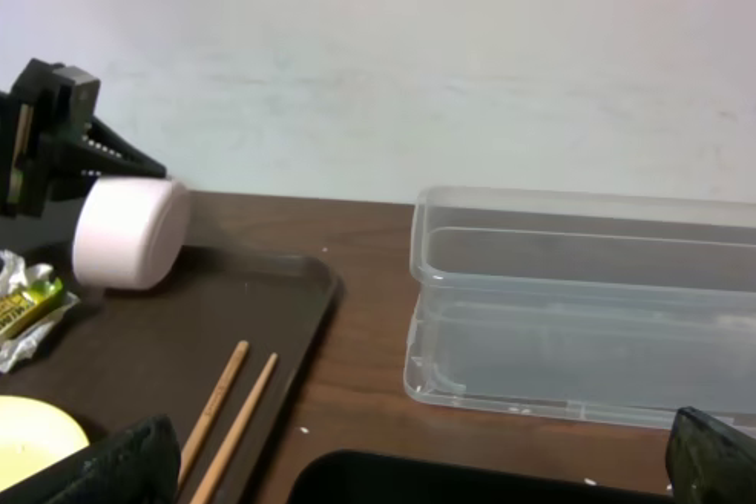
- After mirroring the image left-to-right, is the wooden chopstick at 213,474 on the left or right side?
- right
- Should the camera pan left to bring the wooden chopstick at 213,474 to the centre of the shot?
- yes
